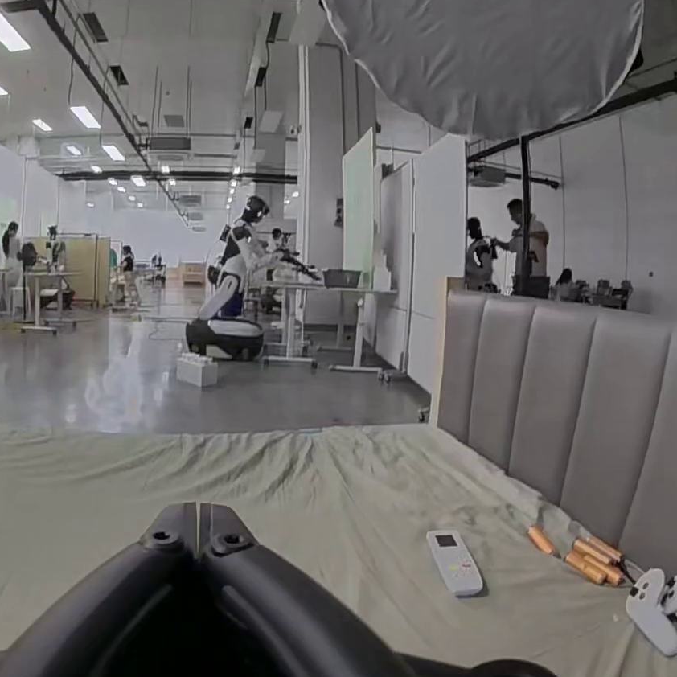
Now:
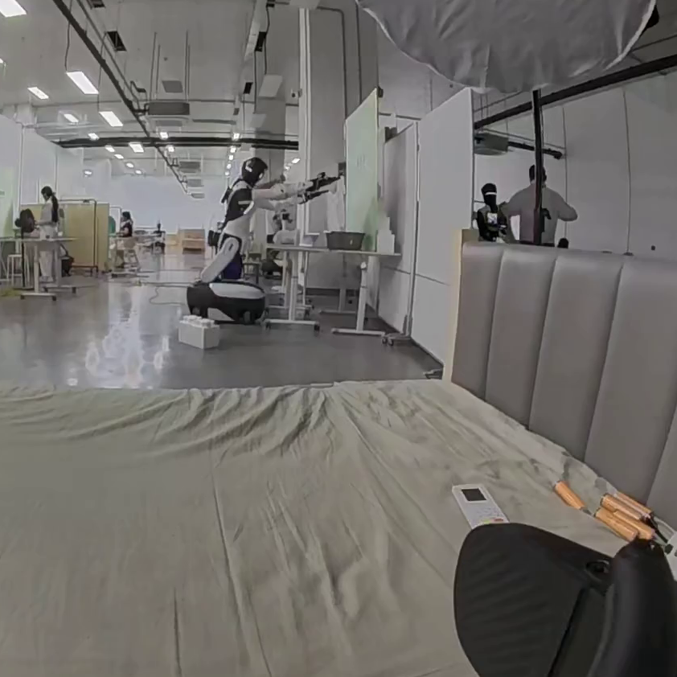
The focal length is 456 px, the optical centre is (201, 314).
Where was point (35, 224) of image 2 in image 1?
[37, 258]
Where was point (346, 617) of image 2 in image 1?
hidden
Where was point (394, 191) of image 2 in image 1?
[390, 228]
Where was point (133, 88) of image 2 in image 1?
[135, 122]
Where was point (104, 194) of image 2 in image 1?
[106, 227]
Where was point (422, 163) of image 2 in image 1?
[419, 198]
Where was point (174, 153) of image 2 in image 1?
[176, 186]
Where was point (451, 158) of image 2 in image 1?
[445, 196]
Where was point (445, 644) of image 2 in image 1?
out of view
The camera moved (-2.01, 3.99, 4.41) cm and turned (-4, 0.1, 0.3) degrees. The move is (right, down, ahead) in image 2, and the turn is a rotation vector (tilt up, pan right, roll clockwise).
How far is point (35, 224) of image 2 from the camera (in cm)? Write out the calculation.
Match in image 1: (37, 258)
Lens distortion: too large to triangulate
Depth ≈ 624.7 cm
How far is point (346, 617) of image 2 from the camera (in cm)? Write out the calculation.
Match in image 1: hidden, so can't triangulate
Depth ≈ 36.2 cm
